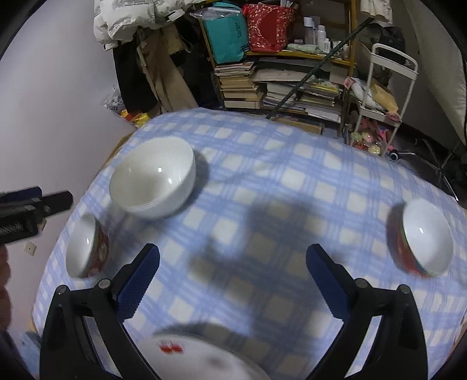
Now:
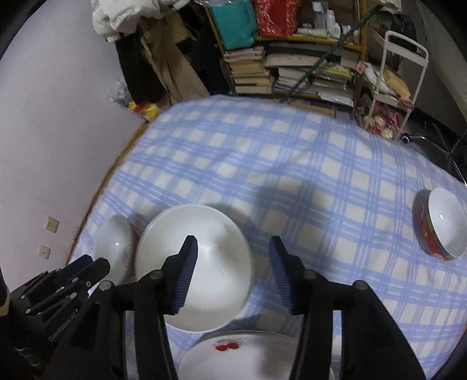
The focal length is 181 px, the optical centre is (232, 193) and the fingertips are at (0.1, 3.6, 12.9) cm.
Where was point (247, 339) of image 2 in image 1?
[190, 344]
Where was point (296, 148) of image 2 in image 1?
[259, 159]
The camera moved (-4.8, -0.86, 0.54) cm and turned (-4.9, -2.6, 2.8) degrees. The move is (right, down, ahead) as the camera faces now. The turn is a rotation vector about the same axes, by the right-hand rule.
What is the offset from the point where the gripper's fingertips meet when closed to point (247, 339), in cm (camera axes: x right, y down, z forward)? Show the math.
Match in image 1: (190, 344)
Lens distortion: too large to triangulate
Estimated depth ≈ 14.7 cm
Right of the camera ≈ 1.5 cm
Down from the camera ≈ 15.6 cm
Offset = (right, down, depth) - fingertips = (1.5, 15.6, 14.7) - (0.1, 3.6, 12.9) = (1.4, 12.0, 1.8) cm
Would the fingertips close on that exact spot? no
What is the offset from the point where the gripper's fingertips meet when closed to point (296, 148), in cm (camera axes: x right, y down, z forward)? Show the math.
Match in image 1: (259, 159)
Lens distortion: too large to triangulate
Estimated depth ≈ 26.3 cm
Right of the camera ≈ 9.8 cm
Down from the camera ≈ -7.0 cm
Offset = (right, down, depth) - fingertips = (9.8, -7.0, 26.3) - (0.1, 3.6, 12.9) = (9.7, -10.6, 13.4) cm
Would the fingertips close on that exact spot? no
